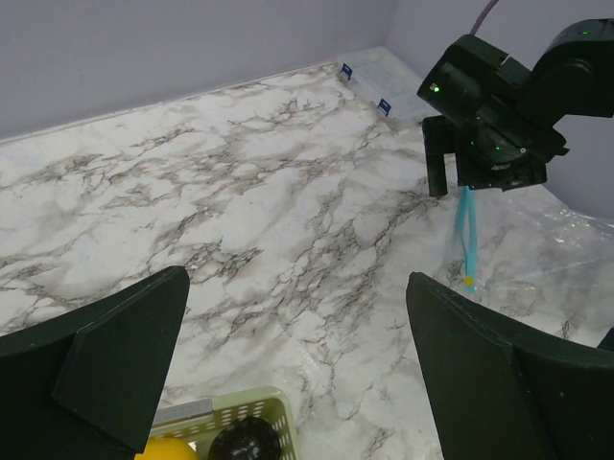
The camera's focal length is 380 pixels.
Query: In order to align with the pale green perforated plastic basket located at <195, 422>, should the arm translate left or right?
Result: Left.
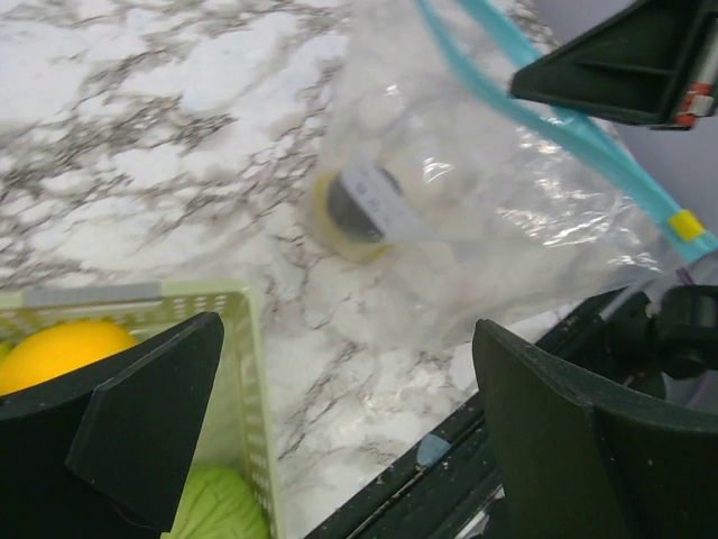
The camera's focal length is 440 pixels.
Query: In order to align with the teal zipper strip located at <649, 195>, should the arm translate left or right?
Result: Right.
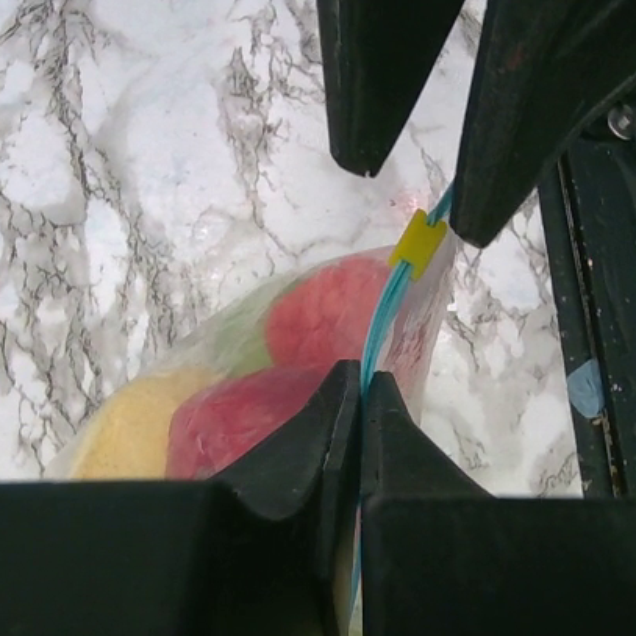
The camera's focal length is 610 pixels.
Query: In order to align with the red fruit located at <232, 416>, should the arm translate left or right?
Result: Left.
